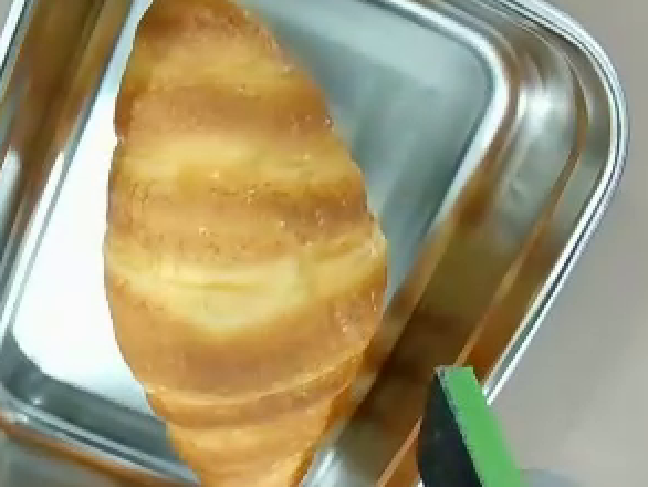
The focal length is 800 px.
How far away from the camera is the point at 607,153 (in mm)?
160

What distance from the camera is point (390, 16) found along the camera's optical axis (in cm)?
19.3

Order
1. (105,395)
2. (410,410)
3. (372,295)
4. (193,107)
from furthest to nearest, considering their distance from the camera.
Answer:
1. (105,395)
2. (410,410)
3. (372,295)
4. (193,107)

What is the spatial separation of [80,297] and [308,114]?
0.296 ft

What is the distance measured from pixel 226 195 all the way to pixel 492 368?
7.1 centimetres

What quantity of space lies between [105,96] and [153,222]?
4.8 centimetres

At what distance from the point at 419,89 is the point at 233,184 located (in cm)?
6.1

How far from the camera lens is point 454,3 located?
0.606ft

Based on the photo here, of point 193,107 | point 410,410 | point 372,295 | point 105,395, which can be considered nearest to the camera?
point 193,107

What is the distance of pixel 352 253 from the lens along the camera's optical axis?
182 millimetres

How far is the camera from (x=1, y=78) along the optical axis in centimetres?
14.6

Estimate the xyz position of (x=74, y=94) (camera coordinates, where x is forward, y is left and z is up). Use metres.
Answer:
(0.195, 0.063, 0.038)

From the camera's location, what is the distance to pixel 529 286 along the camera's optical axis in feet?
0.58

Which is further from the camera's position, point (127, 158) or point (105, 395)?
point (105, 395)

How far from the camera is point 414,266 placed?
222 millimetres

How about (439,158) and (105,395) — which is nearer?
(439,158)

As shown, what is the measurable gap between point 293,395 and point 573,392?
0.351ft

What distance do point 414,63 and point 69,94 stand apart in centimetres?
8.8

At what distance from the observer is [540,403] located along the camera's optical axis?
250 mm

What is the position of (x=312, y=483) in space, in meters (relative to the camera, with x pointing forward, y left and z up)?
(0.237, 0.002, -0.073)

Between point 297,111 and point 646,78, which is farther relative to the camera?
point 646,78

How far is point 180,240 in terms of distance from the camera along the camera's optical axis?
0.17 metres

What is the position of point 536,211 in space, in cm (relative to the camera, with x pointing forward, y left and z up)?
(18.5, -5.0, 0.7)
